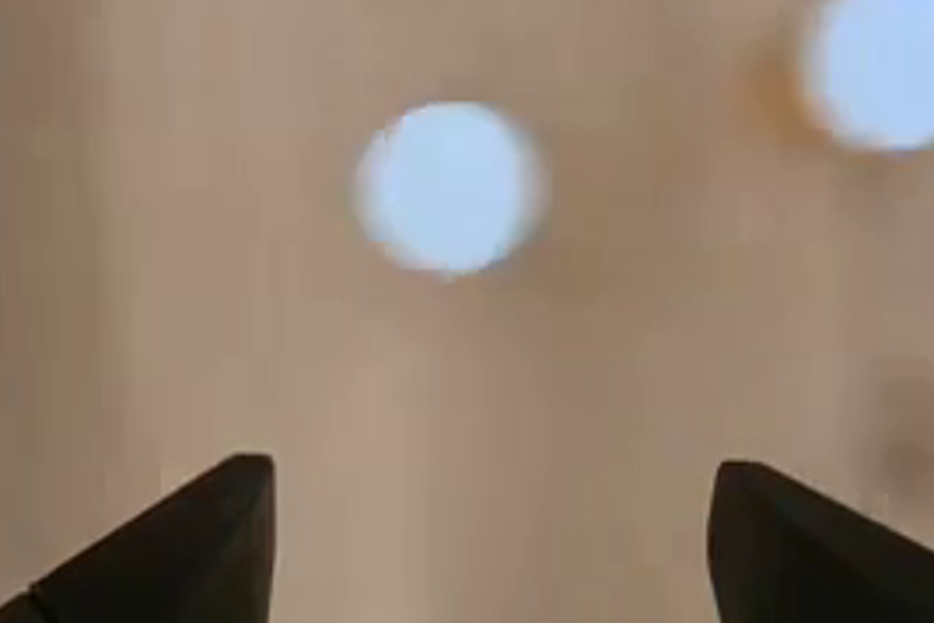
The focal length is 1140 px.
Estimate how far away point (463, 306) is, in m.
0.366
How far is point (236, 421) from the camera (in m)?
0.380
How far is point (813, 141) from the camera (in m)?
0.347
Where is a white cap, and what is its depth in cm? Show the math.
Position in the image: (449, 183)
Endpoints: (388, 251), (511, 128)
Size in pixels = √((511 − 388)² + (251 − 128)²) = 174 px
True size ≈ 4.5 cm
Depth = focal length × true size / size in pixels = 1140 × 4.5 / 174 = 29.5 cm
